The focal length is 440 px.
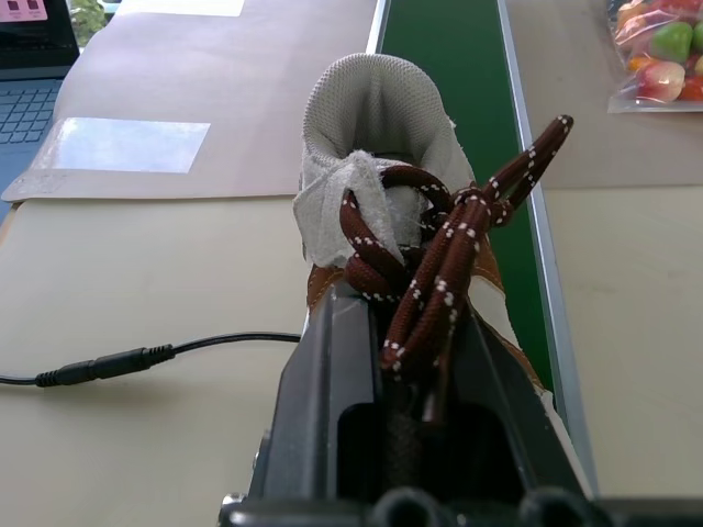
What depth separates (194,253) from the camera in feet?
0.88

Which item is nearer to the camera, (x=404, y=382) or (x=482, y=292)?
(x=404, y=382)

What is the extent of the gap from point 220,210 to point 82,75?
213 millimetres

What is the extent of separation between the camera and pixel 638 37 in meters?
0.37

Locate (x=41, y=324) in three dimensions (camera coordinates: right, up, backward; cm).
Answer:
(-17.2, -3.1, -23.5)

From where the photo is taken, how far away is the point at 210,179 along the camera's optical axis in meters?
0.30

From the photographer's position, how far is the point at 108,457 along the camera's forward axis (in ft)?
0.64

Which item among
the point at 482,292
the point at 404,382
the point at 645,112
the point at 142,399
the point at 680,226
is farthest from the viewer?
the point at 645,112

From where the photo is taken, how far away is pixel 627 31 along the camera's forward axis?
382 mm

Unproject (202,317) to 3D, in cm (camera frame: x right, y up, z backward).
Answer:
(-8.3, -2.7, -23.8)

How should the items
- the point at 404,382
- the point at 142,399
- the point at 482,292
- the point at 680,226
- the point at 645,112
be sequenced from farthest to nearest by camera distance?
the point at 645,112, the point at 680,226, the point at 142,399, the point at 482,292, the point at 404,382

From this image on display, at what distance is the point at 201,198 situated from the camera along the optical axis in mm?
295

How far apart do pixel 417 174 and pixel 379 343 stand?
0.04 m

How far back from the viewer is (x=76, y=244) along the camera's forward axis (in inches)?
10.65

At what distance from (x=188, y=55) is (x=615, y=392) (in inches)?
16.50

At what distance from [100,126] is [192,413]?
0.25 meters

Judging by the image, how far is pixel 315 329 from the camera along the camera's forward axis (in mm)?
70

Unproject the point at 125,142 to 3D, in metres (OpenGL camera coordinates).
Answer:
(-0.173, 0.096, -0.325)

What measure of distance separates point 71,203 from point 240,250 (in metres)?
0.13

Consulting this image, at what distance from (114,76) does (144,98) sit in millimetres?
46

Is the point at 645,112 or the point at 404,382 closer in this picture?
the point at 404,382

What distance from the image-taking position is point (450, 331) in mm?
65

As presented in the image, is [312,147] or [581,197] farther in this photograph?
[581,197]
